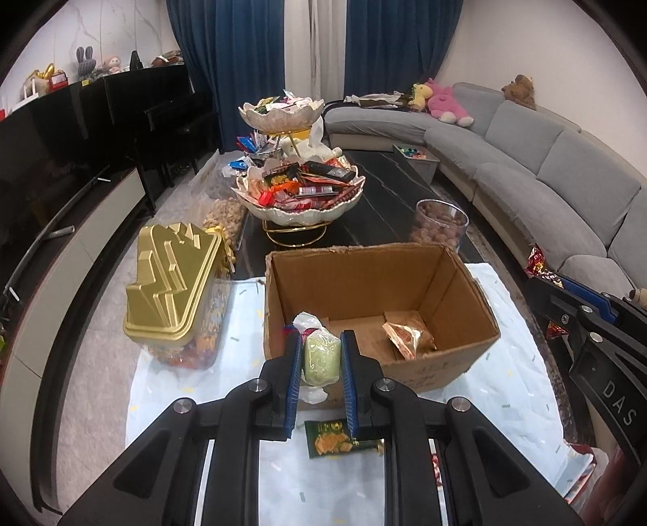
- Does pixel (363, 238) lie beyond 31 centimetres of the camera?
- yes
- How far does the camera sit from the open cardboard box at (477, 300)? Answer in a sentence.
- Looking through the camera, the open cardboard box at (477, 300) is about 24.3 centimetres away.
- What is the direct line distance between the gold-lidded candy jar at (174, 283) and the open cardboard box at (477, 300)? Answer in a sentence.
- The gold-lidded candy jar at (174, 283) and the open cardboard box at (477, 300) sit about 37.4 centimetres from each other.
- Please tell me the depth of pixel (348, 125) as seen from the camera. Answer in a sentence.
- As far as I can tell, pixel (348, 125) is 156.7 centimetres from the camera.
